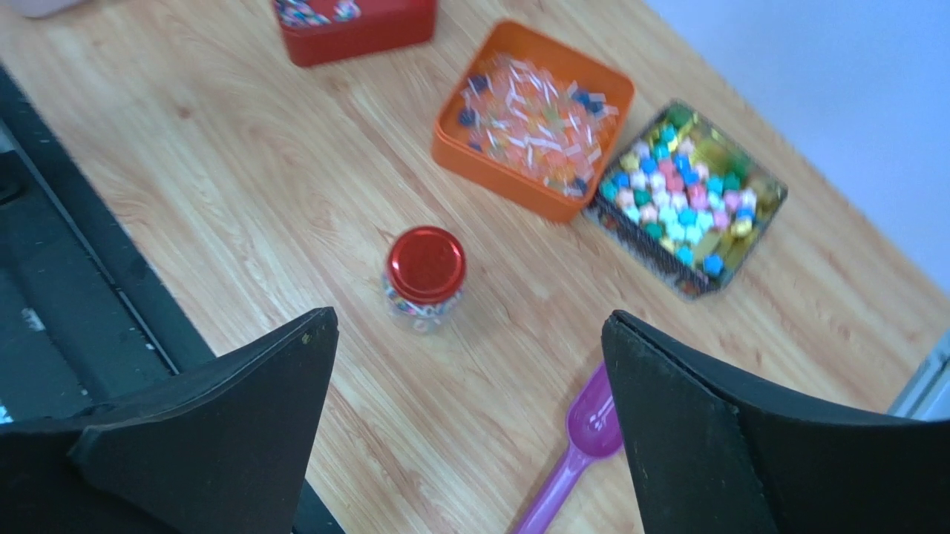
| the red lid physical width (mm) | 60 |
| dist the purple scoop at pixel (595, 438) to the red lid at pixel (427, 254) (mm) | 246 |
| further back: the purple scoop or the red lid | purple scoop |
